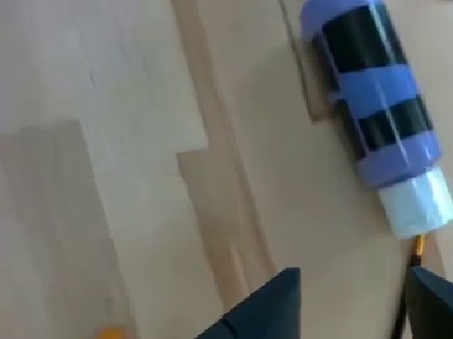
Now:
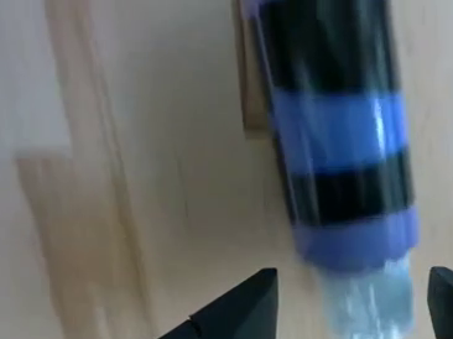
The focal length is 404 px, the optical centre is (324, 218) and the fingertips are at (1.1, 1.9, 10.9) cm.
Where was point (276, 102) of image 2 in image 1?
[340, 81]
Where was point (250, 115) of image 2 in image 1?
[313, 111]
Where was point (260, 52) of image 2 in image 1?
[324, 57]
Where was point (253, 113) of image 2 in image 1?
[314, 109]
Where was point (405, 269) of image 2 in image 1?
[439, 171]
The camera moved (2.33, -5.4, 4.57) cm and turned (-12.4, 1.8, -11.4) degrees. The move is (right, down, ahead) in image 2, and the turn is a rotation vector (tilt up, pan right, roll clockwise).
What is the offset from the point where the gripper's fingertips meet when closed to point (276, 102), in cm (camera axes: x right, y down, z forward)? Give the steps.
Match in image 1: (340, 81)
Lens distortion: small
Corrected for the turn = (340, 81) rotated by (12.4, -1.8, 11.4) degrees = (367, -20)
Parallax in y = -20 - 102 = -122 px
Pixels from centre = -20 - 218 = -238 px
Depth = (focal length * move down - pixels from centre * move ahead) / parallax = (404 * (-5.4) - (-238) * 4.57) / (-122) = (-2181.6 - (-1087.66)) / (-122) = -1093.94 / (-122) = 9.0 cm
Right of the camera = (x - centre x) * depth / focal length = (276 - 324) * 9.0 / 404 = -1.1 cm
Down from the camera = (y - centre y) * depth / focal length = (102 - 218) * 9.0 / 404 = -2.6 cm
Offset = (right, down, depth) - fingertips = (-1.1, -2.6, 9.0) - (1.1, 1.9, 10.9) = (-2.2, -4.5, -1.9) cm
Is that point where the fingertips would close? no
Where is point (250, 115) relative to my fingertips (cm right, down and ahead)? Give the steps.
Match in image 1: (313, 111)
Lens distortion: small
Corrected for the turn = (313, 111) rotated by (12.4, -1.8, 11.4) degrees = (331, 9)
Parallax in y = 9 - 115 = -106 px
Pixels from centre = 9 - 218 = -209 px
Depth = (focal length * move down - pixels from centre * move ahead) / parallax = (404 * (-5.4) - (-209) * 4.57) / (-106) = (-2181.6 - (-955.13)) / (-106) = -1226.47 / (-106) = 11.6 cm
Right of the camera = (x - centre x) * depth / focal length = (250 - 324) * 11.6 / 404 = -2.1 cm
Down from the camera = (y - centre y) * depth / focal length = (115 - 218) * 11.6 / 404 = -3.0 cm
Offset = (right, down, depth) - fingertips = (-2.1, -3.0, 11.6) - (1.1, 1.9, 10.9) = (-3.2, -4.9, 0.7) cm
Is that point where the fingertips would close? no
